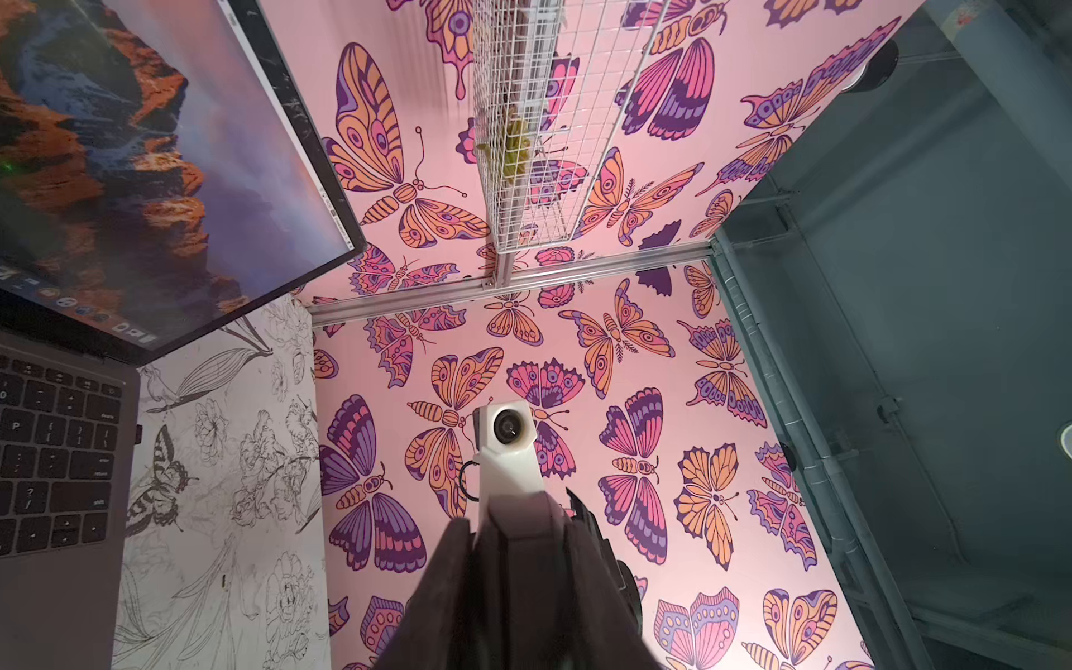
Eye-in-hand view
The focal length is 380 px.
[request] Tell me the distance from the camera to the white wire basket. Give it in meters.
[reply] 0.446m
